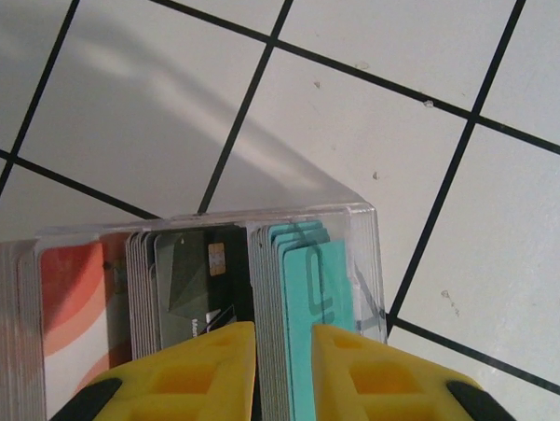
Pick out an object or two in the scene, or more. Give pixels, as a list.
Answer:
- clear box (367, 253)

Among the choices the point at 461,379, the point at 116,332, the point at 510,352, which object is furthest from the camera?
the point at 510,352

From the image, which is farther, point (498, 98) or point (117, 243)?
point (498, 98)

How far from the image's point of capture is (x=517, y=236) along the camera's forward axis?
166 mm

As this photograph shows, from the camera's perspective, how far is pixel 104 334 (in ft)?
0.355

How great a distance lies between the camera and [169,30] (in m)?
0.177

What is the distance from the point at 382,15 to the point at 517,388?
0.180m

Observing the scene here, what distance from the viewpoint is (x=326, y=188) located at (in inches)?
6.73

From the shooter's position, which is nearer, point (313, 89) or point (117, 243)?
point (117, 243)

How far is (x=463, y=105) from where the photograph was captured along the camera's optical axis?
168 mm

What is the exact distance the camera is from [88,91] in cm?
17.9

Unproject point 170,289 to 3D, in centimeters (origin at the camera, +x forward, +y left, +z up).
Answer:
(11.0, 3.3, -2.4)

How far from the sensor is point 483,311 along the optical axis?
0.544ft

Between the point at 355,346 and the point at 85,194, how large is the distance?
6.06 inches

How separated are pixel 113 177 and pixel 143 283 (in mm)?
90

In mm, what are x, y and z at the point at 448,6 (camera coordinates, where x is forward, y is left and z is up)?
(170, -78, 95)

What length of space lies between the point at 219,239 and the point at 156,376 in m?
0.067

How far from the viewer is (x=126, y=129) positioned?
17.8cm
